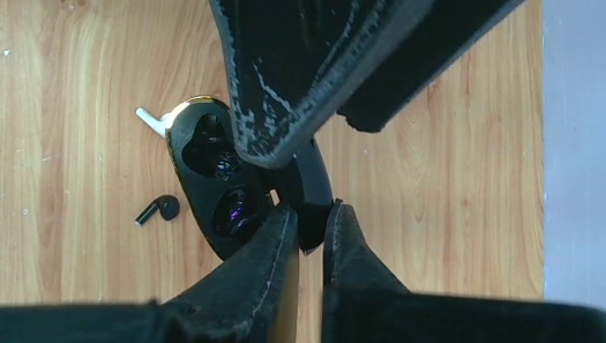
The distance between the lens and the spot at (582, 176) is four hundred forty-eight millimetres.
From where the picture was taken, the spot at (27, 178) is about three hundred thirty-one millimetres away.
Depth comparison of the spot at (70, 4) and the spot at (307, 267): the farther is the spot at (70, 4).
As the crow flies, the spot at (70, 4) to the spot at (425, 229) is three hundred thirty millimetres.
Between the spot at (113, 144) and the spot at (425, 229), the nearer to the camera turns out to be the spot at (113, 144).
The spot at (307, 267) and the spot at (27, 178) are two hundred ninety-seven millimetres apart.
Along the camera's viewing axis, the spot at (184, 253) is three hundred sixty-six millimetres out.
